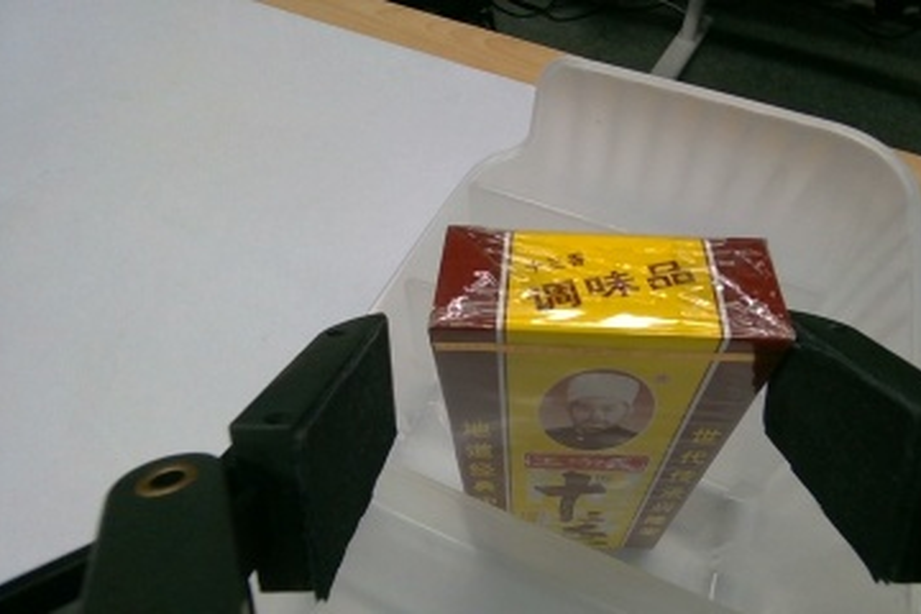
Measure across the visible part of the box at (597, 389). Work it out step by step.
True size ~ 5.2 cm
Edges: (440, 382), (752, 396)
Size in pixels = sqrt((752 - 440)**2 + (396 - 382)**2) = 312 px
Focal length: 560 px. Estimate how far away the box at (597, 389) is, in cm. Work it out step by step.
Distance = focal length * true size / size in pixels = 560 * 5.2 / 312 = 9.3 cm
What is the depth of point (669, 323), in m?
0.090
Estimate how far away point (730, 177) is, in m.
0.197
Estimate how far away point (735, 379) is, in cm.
9.0
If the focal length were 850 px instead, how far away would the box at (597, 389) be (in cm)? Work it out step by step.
Distance = focal length * true size / size in pixels = 850 * 5.2 / 312 = 14.2 cm
